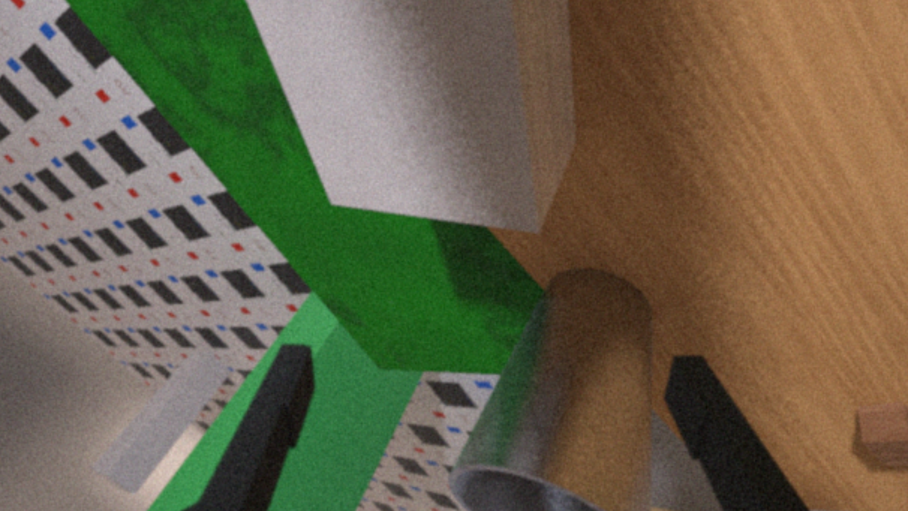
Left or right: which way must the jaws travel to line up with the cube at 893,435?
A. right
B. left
A.
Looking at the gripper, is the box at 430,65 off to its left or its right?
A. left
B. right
A.
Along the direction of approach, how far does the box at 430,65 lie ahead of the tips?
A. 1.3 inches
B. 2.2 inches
B.
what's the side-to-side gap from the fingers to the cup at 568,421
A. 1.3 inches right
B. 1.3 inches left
A.
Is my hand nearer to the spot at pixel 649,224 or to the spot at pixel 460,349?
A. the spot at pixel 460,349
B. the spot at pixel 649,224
B.
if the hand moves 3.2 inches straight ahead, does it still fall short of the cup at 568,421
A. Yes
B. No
B.
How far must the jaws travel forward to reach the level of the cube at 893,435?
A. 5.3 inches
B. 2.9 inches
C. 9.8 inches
B.
